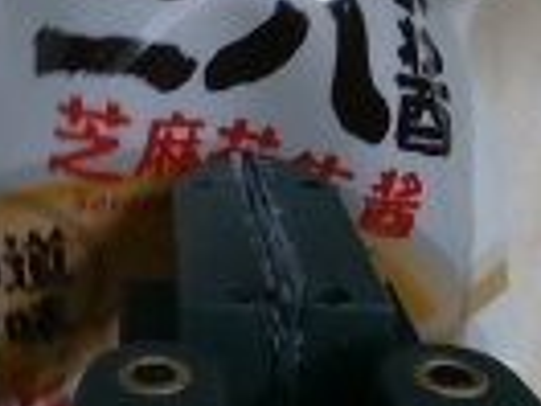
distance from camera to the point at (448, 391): 3 inches.
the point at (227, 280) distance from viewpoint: 3 inches.
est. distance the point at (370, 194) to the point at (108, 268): 1 inch.
